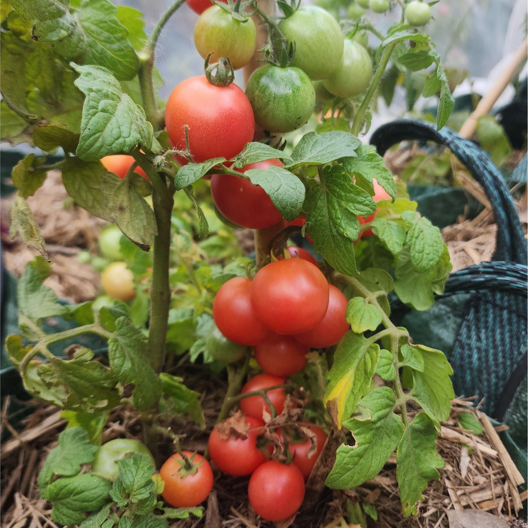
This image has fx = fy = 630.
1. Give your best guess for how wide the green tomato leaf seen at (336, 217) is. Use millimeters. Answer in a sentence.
The physical width of the green tomato leaf seen at (336, 217) comes out to 39 mm.
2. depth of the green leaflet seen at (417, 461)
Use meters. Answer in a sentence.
The depth of the green leaflet seen at (417, 461) is 0.350 m.
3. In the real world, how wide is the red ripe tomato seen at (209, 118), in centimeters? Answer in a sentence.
From the image, the width of the red ripe tomato seen at (209, 118) is estimated at 5.1 cm.
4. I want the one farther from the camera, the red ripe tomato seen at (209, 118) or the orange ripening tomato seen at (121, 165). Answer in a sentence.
Between the red ripe tomato seen at (209, 118) and the orange ripening tomato seen at (121, 165), the one lying at greater depth is the orange ripening tomato.
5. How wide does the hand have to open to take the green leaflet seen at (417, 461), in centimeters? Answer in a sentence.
Side to side, the width of the green leaflet seen at (417, 461) is about 2.7 cm.
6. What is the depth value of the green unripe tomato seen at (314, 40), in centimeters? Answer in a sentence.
The z-distance from the camera to the green unripe tomato seen at (314, 40) is 36.7 cm.
